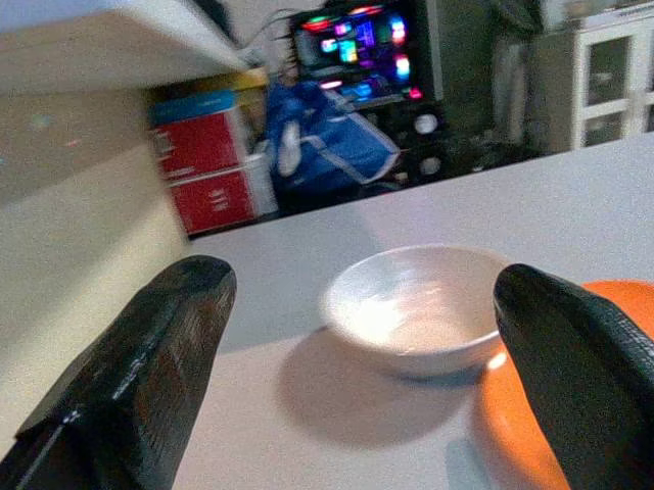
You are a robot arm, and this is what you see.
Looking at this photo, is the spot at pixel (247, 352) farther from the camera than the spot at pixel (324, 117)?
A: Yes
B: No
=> B
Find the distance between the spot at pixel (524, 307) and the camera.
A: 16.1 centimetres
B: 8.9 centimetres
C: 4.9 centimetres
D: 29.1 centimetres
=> B
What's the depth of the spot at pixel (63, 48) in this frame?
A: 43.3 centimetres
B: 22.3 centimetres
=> B
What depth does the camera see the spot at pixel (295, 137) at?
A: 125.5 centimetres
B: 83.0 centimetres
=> B
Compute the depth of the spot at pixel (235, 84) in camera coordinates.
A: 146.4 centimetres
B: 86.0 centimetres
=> B
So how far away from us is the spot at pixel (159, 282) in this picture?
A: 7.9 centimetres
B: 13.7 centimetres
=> A
